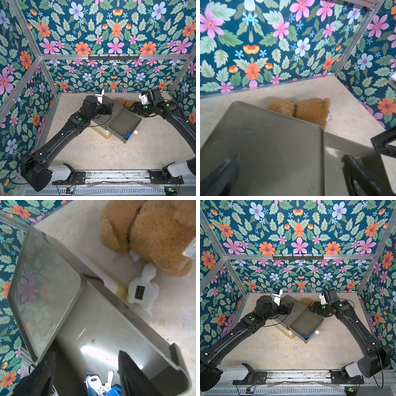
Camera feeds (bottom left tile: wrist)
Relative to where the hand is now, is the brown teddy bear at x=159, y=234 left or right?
right
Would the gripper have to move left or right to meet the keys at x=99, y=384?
right
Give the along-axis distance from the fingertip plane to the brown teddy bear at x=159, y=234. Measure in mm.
127 mm
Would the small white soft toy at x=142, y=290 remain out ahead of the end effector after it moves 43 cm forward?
no
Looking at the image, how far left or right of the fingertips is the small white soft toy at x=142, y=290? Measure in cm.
right 14 cm
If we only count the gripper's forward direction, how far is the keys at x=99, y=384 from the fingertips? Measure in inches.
2 in
